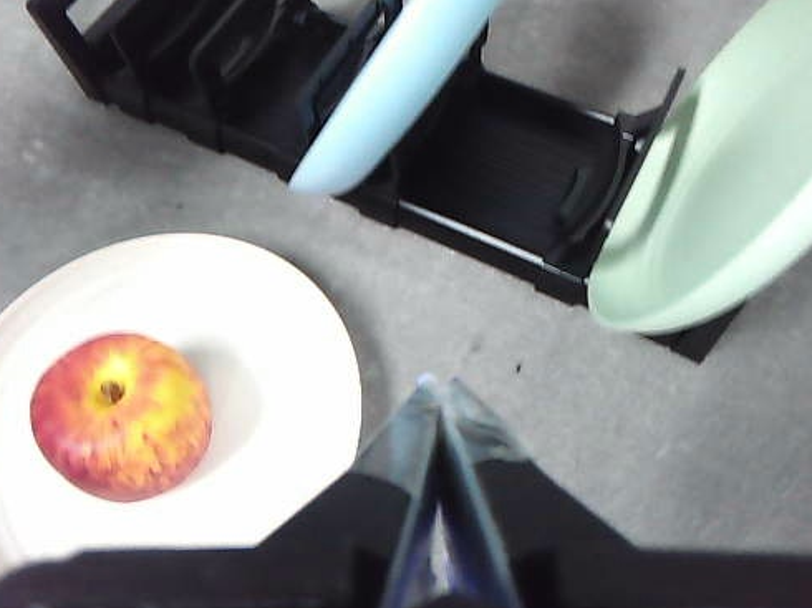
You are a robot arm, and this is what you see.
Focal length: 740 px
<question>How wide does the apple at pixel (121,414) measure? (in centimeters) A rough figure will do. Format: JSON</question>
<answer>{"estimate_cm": 7}</answer>
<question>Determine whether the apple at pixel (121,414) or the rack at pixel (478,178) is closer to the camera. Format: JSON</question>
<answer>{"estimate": "apple"}</answer>
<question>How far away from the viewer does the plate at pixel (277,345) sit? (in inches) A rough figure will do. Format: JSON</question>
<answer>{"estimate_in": 15}</answer>
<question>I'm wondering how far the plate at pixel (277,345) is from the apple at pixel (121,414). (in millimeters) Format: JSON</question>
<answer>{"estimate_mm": 90}</answer>
